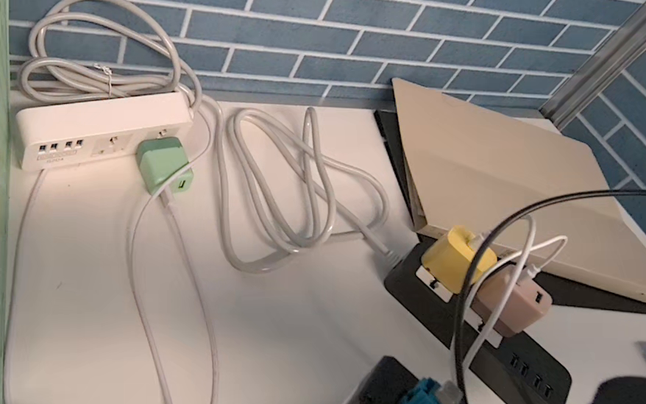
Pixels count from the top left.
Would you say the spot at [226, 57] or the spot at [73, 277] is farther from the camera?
the spot at [226, 57]

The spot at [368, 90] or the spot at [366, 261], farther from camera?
the spot at [368, 90]

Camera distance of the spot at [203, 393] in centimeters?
~36.6 cm

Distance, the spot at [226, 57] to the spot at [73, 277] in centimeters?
~29.5 cm

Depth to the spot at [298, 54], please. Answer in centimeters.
~58.8 cm

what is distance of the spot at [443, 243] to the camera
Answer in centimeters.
~47.0 cm

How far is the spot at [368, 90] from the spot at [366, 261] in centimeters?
~26.5 cm

